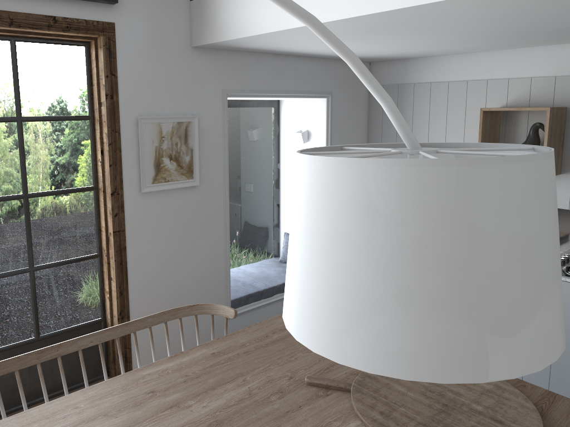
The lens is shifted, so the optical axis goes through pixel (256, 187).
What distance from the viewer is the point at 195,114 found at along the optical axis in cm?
329

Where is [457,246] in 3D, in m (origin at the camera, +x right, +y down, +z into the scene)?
(0.26, 0.07, 0.62)

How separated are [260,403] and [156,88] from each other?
206 cm

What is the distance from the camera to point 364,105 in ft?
14.6

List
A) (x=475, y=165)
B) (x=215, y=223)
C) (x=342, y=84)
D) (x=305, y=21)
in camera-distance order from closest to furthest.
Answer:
(x=475, y=165), (x=305, y=21), (x=215, y=223), (x=342, y=84)

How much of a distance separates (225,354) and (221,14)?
6.39 ft

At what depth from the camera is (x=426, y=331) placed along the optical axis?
2.08ft

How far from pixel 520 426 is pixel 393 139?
3060 mm

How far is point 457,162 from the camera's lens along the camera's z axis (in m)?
0.62

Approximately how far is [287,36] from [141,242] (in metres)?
1.55

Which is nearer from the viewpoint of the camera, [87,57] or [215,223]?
[87,57]

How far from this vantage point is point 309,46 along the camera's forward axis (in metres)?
3.25

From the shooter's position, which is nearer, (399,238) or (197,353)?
(399,238)

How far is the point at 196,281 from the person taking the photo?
11.3 feet

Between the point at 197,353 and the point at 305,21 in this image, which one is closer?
the point at 305,21

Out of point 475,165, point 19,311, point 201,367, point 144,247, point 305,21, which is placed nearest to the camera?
point 475,165

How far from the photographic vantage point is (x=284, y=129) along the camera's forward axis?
14.9ft

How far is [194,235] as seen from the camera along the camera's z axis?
340 cm

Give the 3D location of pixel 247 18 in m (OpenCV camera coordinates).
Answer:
(-0.05, -0.95, 2.76)

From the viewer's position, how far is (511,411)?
1.59 meters

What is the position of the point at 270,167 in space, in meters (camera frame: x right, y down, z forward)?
(0.13, -0.18, 4.60)

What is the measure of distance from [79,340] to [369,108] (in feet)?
10.8

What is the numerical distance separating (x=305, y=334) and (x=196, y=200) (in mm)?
2680
